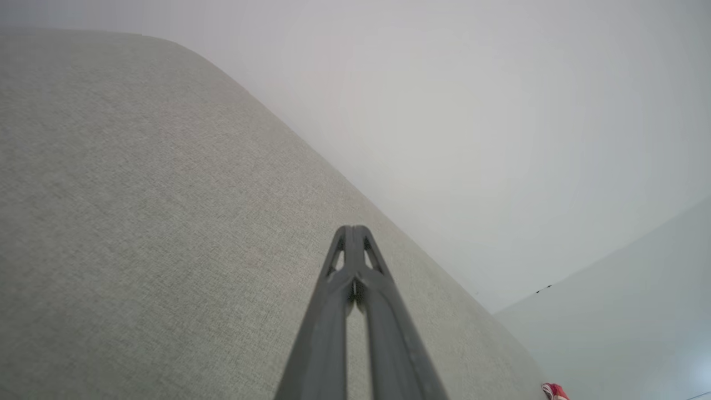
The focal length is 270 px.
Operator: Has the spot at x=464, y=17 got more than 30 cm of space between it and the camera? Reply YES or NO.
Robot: YES.
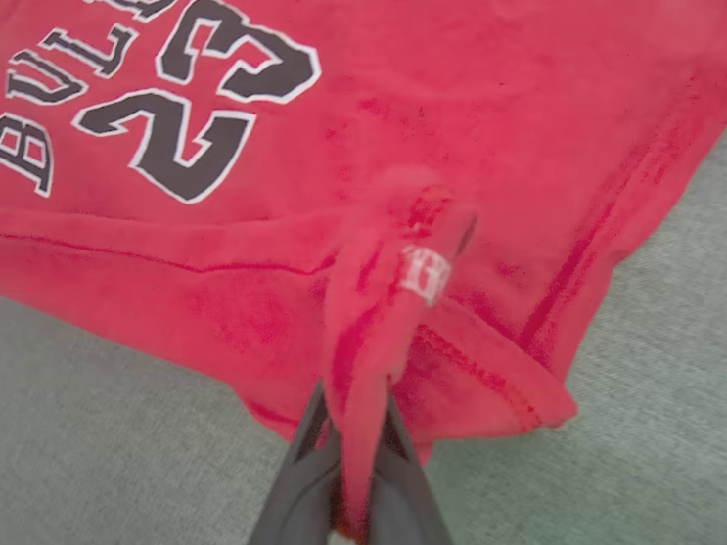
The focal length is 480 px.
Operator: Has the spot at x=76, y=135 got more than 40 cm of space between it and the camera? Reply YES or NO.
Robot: NO.
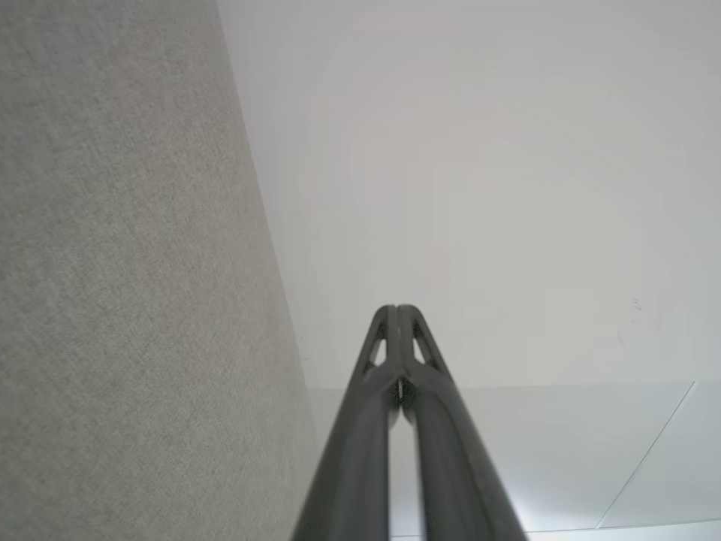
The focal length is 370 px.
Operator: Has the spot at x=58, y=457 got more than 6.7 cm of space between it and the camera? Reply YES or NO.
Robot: YES.
